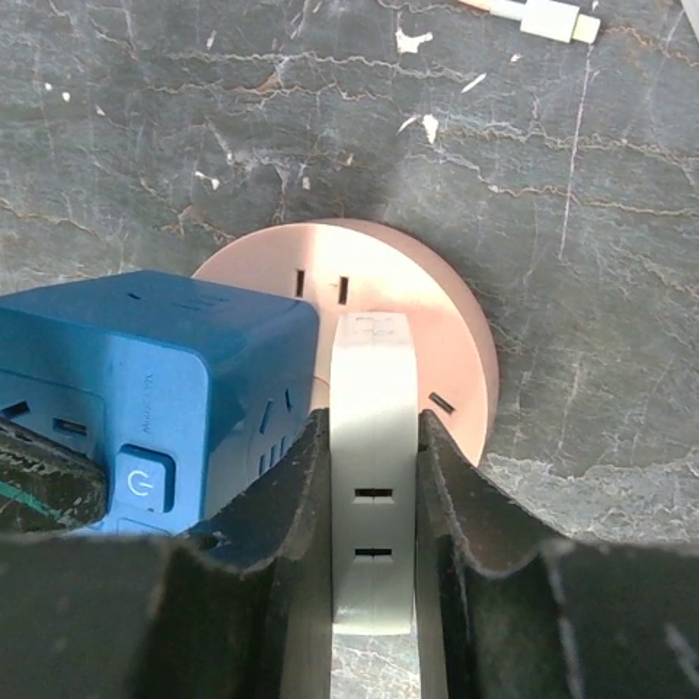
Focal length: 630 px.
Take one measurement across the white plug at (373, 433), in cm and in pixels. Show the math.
True size ≈ 6.6 cm
Opposite edges: (373, 313), (373, 634)
Apparent size = 634 − 313 = 321 px
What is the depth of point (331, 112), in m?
0.194
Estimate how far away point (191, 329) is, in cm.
13.2
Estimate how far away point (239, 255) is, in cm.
17.7
